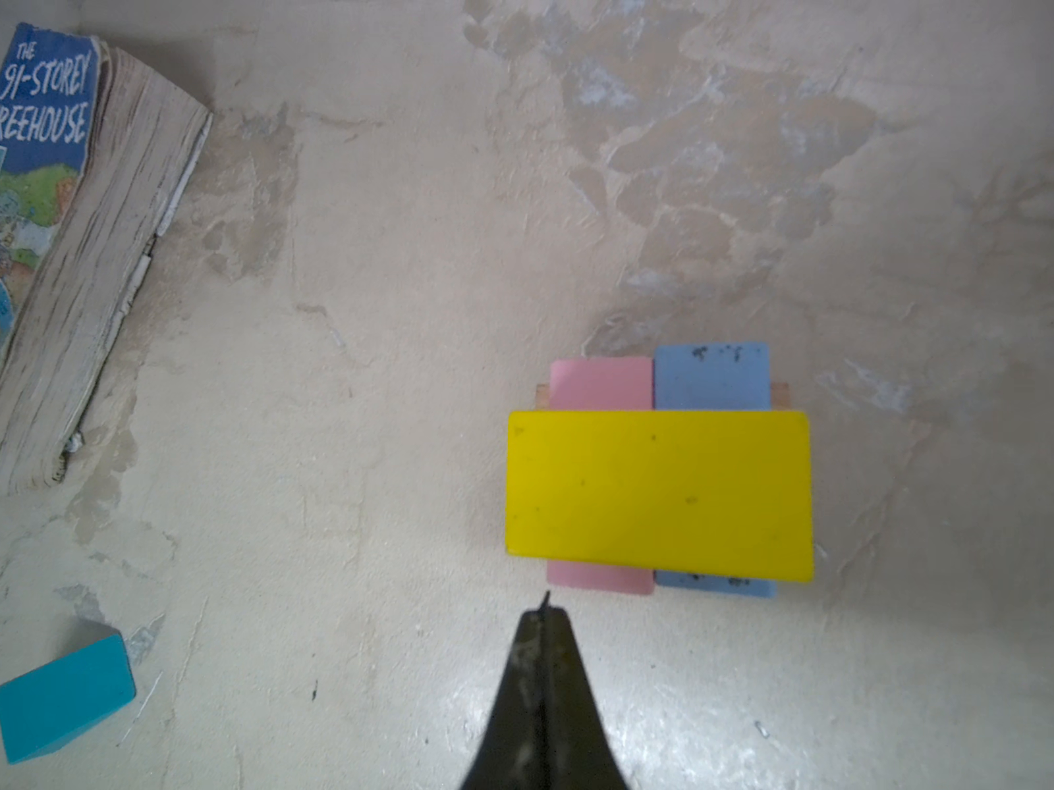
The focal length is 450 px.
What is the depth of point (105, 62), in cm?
18.4
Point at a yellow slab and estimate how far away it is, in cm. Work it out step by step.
Position in the image: (649, 489)
Opposite edges: (506, 496), (811, 496)
Size in the image = 811 - 506 = 305 px
True size ~ 6.0 cm
Depth = focal length * true size / size in the image = 450 * 6.0 / 305 = 8.9 cm
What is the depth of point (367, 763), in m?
0.166
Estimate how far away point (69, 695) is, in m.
0.190
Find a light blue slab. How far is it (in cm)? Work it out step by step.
Position in the image: (56, 700)
Opposite edges: (48, 664), (80, 734)
Size in the image = sqrt((80 - 48)**2 + (734 - 664)**2) = 77 px
True size ~ 3.1 cm
Depth = focal length * true size / size in the image = 450 * 3.1 / 77 = 18.1 cm
